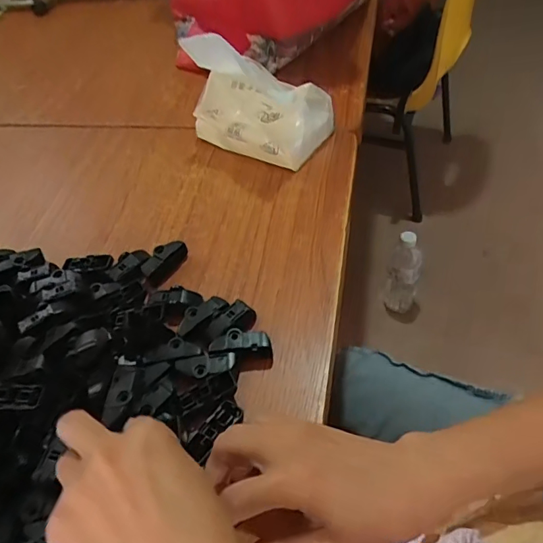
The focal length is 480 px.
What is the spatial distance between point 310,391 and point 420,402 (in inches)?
7.03

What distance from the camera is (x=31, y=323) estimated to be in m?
0.366

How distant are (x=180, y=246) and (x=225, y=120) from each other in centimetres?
16.4

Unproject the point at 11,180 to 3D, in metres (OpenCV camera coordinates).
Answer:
(-0.282, -0.098, 0.524)

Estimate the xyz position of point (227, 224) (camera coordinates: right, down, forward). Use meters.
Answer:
(-0.043, -0.045, 0.461)

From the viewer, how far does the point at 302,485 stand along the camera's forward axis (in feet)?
0.805

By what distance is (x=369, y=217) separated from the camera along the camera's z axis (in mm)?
1221

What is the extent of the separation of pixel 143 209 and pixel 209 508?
338 mm

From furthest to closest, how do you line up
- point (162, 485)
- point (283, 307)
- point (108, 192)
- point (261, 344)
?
point (108, 192), point (283, 307), point (261, 344), point (162, 485)

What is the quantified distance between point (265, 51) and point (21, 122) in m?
0.324

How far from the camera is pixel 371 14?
0.710 metres

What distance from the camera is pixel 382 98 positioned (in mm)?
1065

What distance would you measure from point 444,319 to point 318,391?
0.789 meters

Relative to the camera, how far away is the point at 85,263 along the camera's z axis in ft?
1.390

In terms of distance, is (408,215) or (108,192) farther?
(408,215)

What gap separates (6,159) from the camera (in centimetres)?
54.9

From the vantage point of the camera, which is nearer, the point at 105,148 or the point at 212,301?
the point at 212,301

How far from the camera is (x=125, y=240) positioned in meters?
0.463

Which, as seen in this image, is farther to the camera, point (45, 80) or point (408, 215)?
point (408, 215)

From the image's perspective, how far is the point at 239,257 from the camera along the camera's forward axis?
43.9 centimetres

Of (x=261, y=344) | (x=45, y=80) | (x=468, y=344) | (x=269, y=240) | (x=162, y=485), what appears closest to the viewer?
(x=162, y=485)

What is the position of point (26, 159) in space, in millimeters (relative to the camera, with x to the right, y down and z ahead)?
(-277, -127, 544)
